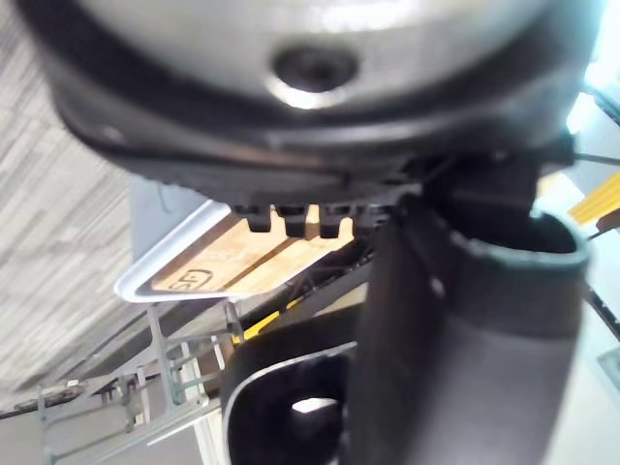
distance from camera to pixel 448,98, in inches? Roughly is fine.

2

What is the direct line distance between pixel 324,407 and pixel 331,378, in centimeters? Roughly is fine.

3

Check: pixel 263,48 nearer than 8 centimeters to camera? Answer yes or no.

yes

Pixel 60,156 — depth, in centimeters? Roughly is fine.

87

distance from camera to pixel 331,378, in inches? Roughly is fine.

4

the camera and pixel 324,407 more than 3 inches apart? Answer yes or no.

yes

